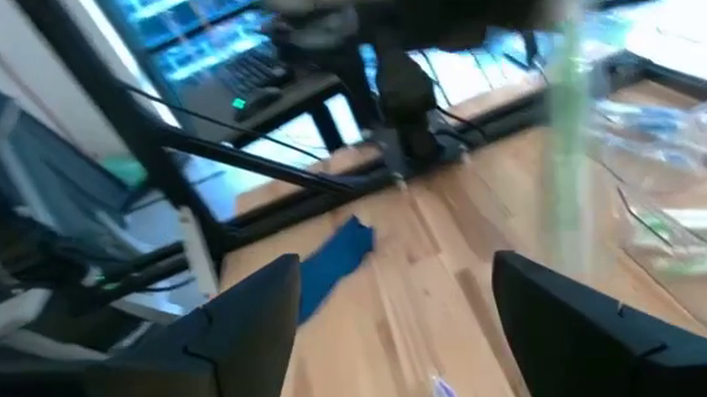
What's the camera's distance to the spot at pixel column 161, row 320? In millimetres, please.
1210 millimetres or so.
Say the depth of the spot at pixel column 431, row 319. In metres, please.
It's about 0.449 metres away.
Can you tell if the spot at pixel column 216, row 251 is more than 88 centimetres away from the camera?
No.
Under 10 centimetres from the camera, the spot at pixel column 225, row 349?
Yes.
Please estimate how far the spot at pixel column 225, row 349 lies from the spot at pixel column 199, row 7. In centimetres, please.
I'd say 375.4 centimetres.
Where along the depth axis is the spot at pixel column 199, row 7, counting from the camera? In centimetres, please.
328.8 centimetres from the camera.
